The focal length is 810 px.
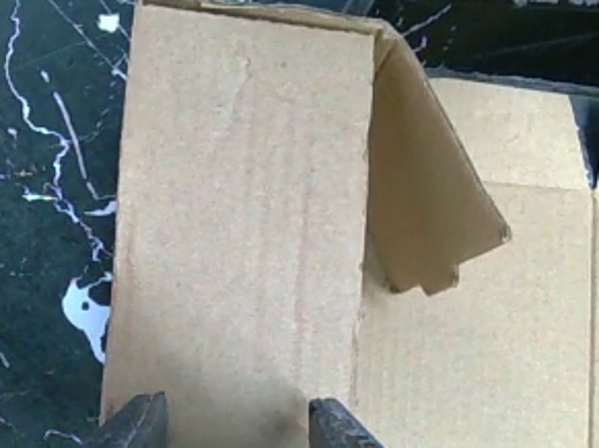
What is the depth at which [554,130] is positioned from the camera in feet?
0.883

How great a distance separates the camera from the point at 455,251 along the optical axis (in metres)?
0.221

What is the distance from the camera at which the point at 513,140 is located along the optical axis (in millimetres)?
267

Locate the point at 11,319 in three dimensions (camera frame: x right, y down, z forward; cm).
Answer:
(-8.6, 2.8, 23.2)

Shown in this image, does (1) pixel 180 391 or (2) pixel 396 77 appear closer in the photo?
(1) pixel 180 391

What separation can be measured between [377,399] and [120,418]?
130 millimetres

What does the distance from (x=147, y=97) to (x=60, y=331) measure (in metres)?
0.102

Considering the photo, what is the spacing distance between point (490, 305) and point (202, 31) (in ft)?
0.445

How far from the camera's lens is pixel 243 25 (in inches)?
6.49

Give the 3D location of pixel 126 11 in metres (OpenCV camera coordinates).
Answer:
(-0.055, -0.067, 0.259)

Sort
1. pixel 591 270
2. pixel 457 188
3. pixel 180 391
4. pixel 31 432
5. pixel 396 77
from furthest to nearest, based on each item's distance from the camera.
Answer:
pixel 591 270 > pixel 31 432 > pixel 457 188 > pixel 396 77 > pixel 180 391

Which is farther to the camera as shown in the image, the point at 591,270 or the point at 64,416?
the point at 591,270

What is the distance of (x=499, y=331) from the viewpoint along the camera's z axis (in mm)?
252

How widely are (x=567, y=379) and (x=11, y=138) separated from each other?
7.37 inches

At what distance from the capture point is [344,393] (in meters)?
0.154

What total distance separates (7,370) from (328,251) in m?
0.121

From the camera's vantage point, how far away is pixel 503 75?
0.179 metres

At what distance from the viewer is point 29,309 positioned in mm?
234

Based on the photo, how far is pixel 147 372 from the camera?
150 millimetres

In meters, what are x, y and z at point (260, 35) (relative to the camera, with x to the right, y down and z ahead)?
(-0.008, -0.037, 0.165)

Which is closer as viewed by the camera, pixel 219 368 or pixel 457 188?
pixel 219 368

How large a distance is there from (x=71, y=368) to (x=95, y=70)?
93mm

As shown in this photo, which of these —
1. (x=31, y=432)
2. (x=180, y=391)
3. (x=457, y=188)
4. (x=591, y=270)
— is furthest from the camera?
(x=591, y=270)
